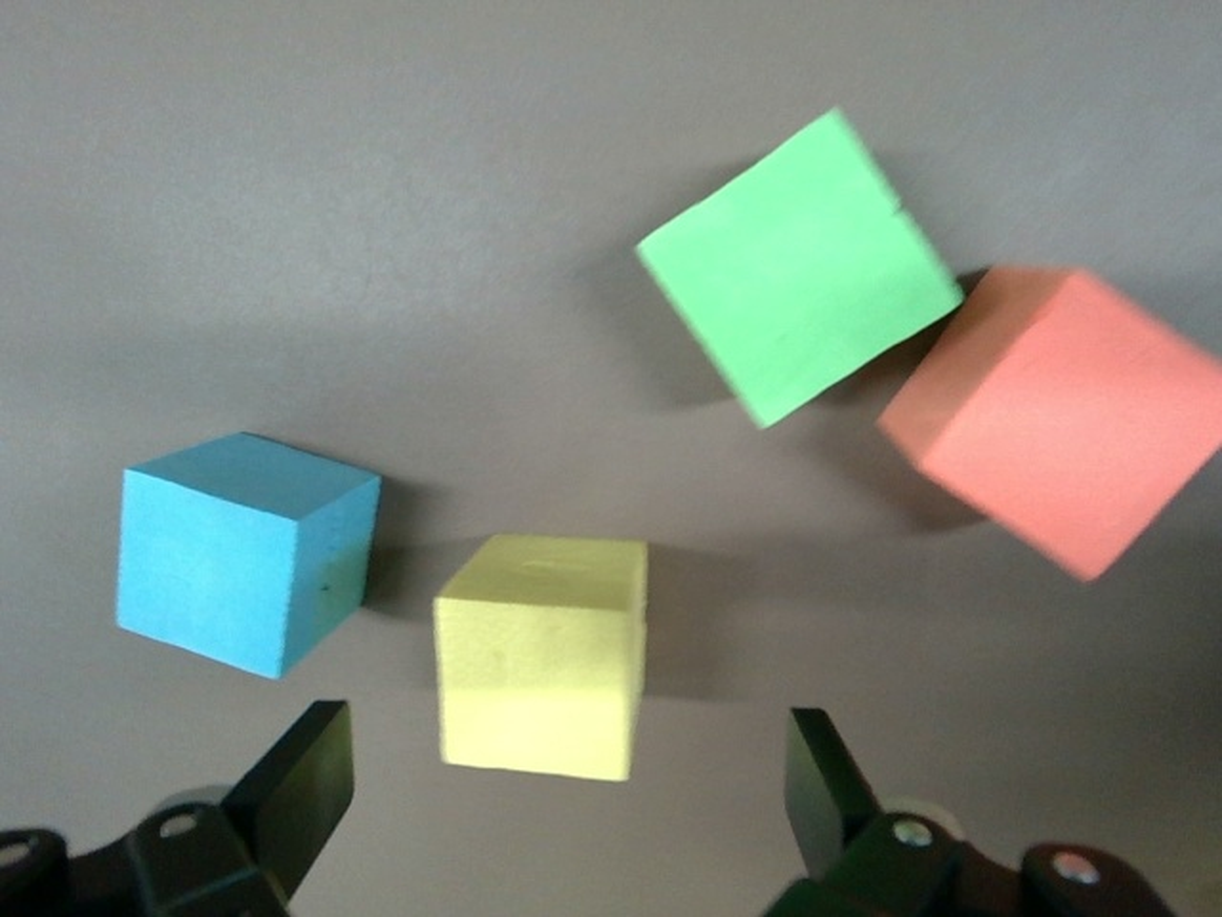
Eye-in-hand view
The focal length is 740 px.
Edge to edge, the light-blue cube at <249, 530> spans 8.7 centimeters.
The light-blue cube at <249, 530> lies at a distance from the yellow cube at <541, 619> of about 9.8 centimeters.
